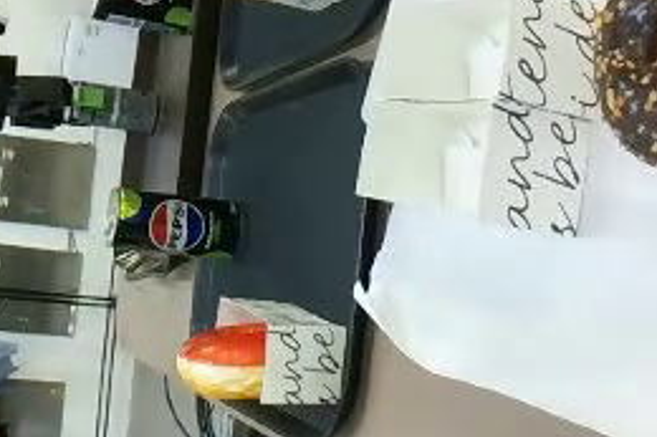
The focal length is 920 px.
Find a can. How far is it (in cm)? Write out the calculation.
Position in the image: (168, 223)
Endpoints: (112, 217), (237, 231)
Span in pixels = √((237 - 112)² + (231 - 217)²) = 126 px
Actual span ≈ 10.9 cm
Depth = focal length · actual span / span in pixels = 920 · 10.9 / 126 = 79.6 cm
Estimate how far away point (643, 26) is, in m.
0.304
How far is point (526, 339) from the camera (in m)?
0.388
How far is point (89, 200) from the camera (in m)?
3.119
